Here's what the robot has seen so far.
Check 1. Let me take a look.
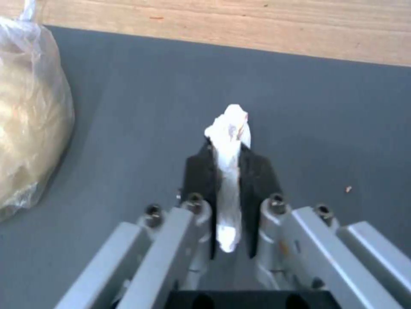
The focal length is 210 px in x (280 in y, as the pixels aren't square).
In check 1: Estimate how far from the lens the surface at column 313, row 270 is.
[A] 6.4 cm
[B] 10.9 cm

[A]

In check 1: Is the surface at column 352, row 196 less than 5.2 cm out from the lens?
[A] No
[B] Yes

[A]

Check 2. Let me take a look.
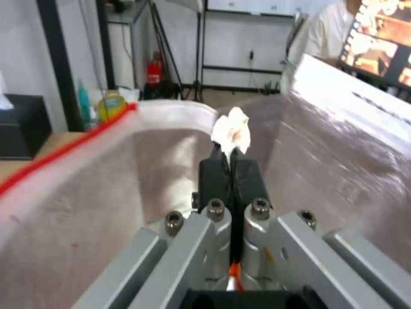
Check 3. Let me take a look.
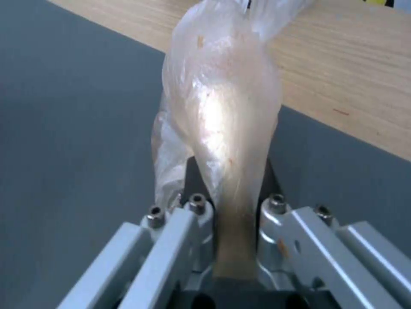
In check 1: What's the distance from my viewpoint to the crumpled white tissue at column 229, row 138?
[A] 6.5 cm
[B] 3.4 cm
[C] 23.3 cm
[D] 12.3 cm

[D]

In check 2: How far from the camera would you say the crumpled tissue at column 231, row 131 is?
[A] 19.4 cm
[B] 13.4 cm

[B]

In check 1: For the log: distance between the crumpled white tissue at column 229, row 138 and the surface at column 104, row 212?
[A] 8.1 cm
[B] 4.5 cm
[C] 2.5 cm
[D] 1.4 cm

[A]

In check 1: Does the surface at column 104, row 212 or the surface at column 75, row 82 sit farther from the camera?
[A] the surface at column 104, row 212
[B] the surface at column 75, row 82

[B]

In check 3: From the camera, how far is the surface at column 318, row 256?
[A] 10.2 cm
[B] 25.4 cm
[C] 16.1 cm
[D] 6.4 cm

[D]

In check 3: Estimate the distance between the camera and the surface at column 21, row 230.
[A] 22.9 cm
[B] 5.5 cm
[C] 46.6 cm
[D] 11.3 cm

[D]

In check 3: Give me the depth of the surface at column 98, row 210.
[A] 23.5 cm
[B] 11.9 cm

[B]

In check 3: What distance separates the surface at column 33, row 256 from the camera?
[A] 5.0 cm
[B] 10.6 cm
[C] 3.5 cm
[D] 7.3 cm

[B]

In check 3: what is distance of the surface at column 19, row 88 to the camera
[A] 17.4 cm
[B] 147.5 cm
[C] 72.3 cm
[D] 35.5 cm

[A]

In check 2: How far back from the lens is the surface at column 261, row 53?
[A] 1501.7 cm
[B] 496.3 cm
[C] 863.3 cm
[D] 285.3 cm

[D]

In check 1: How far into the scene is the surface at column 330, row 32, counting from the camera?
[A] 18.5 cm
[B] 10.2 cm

[A]

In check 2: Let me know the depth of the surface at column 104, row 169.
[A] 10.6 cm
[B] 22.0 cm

[B]

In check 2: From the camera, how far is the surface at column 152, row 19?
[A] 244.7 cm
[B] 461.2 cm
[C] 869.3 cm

[A]

